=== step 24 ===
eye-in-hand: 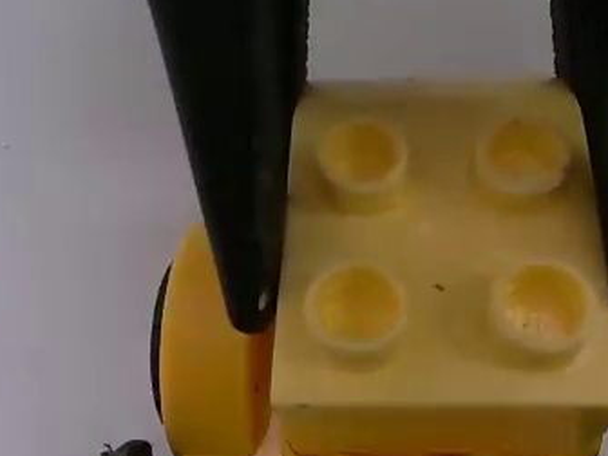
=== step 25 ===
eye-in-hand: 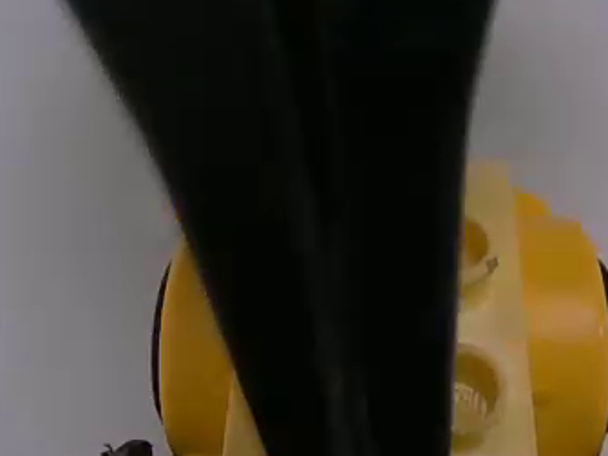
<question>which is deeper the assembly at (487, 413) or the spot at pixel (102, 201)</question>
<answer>The spot at pixel (102, 201)</answer>
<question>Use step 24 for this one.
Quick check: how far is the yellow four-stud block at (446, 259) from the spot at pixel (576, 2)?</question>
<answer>3.1 cm</answer>
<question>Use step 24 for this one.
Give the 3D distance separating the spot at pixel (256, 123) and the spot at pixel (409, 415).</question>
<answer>3.0 cm</answer>
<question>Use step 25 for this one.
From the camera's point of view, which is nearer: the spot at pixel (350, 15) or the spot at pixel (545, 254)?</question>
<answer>The spot at pixel (350, 15)</answer>
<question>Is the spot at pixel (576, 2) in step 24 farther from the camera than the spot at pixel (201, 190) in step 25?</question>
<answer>Yes</answer>
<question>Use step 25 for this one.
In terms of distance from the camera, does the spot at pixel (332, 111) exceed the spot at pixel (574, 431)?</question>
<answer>No</answer>
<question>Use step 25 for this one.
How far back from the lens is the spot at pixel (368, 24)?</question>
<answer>4.3 cm</answer>
